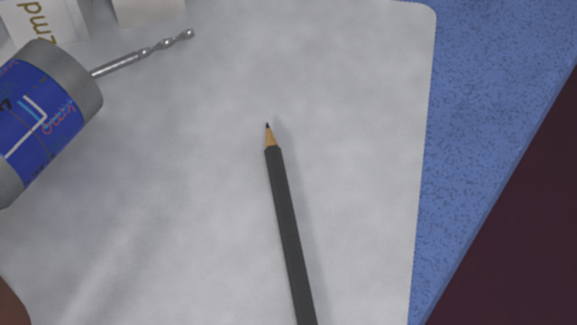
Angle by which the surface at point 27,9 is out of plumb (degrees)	0 degrees
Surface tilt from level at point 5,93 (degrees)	9 degrees
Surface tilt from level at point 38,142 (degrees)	73 degrees
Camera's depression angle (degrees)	54 degrees
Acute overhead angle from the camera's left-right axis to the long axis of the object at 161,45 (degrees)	31 degrees
